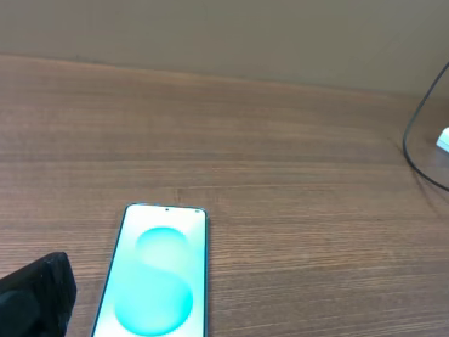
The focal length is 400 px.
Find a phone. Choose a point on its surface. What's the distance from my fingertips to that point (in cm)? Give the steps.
Where the fingertips would meet: at (267, 273), depth: about 9.5 cm
Phone: at (151, 320), depth: about 25.1 cm
Forward = object depth - fingertip depth = 25.1 - 9.5 = 15.6 cm
Right of the fingertips: about -7.6 cm
Down from the fingertips: about 8.5 cm
Total distance = sqrt(forward^2 + right^2 + down^2) = sqrt(15.6^2 + (-7.6)^2 + 8.5^2) = 19.3 cm
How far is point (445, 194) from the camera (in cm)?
47.8
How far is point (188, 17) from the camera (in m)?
0.57
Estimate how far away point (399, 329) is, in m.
0.30
